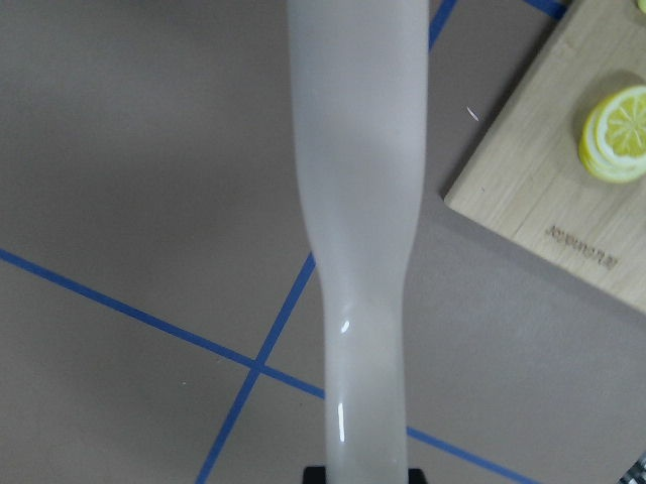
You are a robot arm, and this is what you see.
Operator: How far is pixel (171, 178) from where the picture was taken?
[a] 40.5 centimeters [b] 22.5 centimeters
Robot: a
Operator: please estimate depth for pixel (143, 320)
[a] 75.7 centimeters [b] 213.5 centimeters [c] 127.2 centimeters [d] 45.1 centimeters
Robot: d
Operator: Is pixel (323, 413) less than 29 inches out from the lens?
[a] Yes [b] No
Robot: a
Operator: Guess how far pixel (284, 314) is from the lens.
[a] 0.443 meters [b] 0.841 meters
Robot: a
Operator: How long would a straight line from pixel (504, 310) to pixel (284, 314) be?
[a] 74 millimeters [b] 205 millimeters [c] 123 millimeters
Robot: b
